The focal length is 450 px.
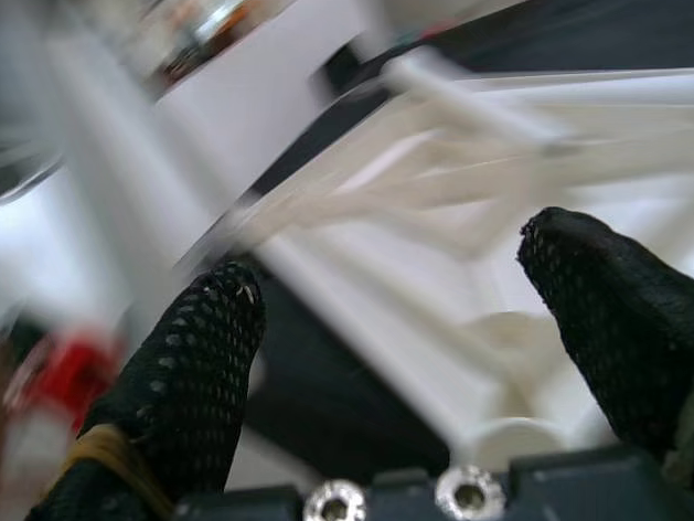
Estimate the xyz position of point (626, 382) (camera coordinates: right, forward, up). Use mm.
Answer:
(43, 70, -19)

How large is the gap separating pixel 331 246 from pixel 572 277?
35.3 cm

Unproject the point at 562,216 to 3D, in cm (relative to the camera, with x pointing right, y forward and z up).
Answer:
(4.4, 9.2, 0.9)

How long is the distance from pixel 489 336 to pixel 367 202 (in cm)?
24.7

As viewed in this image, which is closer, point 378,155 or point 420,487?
point 420,487

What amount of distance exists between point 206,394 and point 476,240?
337 mm

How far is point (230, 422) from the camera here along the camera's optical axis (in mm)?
75

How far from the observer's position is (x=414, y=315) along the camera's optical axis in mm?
324

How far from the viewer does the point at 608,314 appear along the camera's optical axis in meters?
0.071

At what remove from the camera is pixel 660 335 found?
6.1 cm

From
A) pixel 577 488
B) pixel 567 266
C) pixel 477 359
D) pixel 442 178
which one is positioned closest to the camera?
pixel 577 488

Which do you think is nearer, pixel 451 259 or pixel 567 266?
pixel 567 266

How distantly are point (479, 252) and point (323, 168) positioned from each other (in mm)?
300

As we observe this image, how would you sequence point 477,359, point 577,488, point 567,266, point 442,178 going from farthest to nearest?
1. point 442,178
2. point 477,359
3. point 567,266
4. point 577,488

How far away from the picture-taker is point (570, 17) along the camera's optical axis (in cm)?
79.0

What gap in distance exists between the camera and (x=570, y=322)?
0.085 meters

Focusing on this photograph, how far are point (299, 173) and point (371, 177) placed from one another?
0.455 ft

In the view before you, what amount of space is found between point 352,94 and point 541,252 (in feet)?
2.561

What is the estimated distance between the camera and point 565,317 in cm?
8.6

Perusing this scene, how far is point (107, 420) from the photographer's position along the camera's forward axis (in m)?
0.063

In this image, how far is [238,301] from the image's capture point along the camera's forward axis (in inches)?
3.41

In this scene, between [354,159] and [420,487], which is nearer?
[420,487]

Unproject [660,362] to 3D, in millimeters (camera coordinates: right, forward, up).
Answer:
(43, 62, -14)
